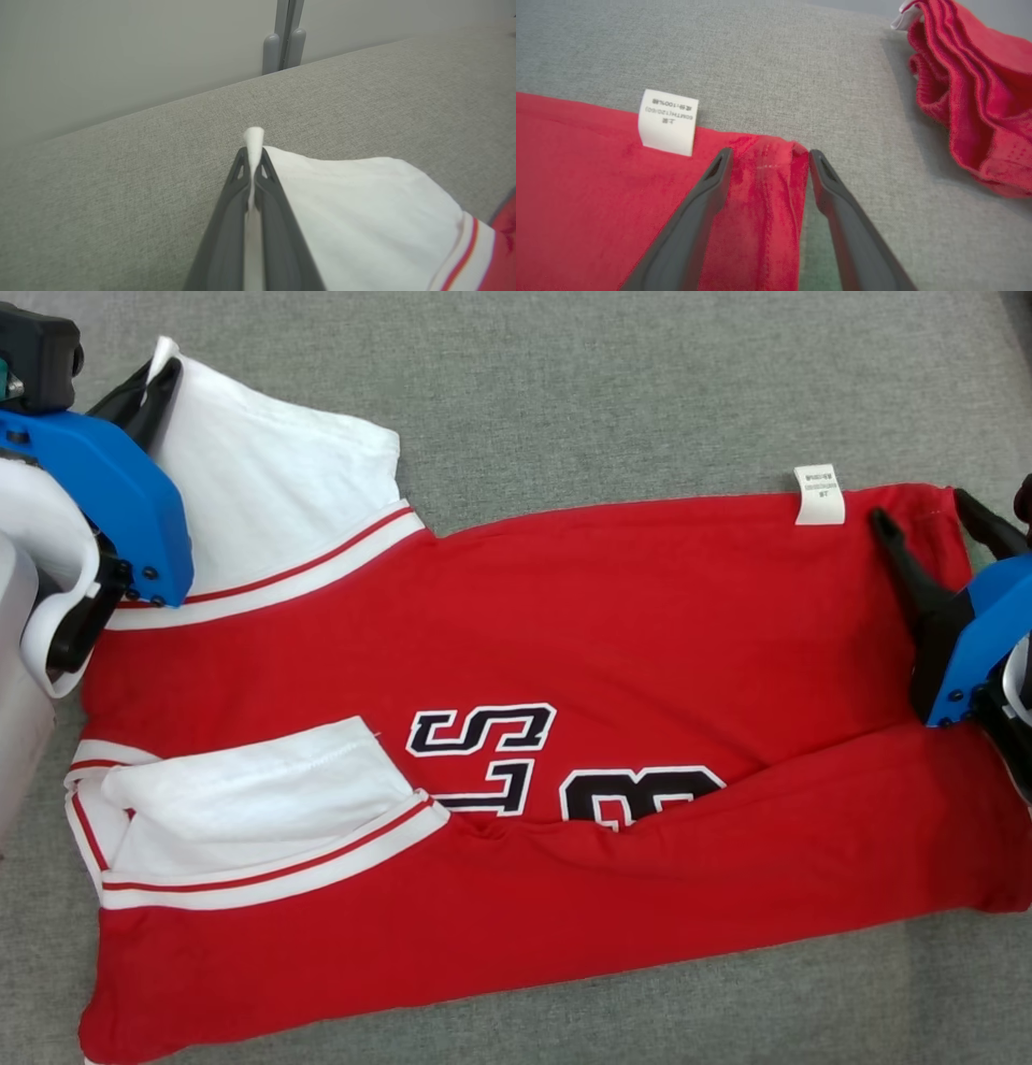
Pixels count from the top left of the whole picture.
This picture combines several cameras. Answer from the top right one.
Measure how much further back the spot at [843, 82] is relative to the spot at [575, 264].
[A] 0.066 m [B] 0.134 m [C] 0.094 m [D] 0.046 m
[A] 0.066 m
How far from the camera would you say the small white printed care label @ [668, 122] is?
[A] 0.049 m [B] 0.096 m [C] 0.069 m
[B] 0.096 m
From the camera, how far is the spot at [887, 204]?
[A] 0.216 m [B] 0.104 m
[B] 0.104 m
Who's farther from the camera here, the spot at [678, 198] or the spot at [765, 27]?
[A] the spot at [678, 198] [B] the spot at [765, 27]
[B] the spot at [765, 27]
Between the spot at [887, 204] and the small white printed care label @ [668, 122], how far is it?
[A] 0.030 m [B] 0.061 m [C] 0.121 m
[C] 0.121 m
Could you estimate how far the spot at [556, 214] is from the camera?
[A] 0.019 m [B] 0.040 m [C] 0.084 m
[C] 0.084 m
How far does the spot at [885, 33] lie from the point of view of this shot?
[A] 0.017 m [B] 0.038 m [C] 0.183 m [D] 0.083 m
[C] 0.183 m
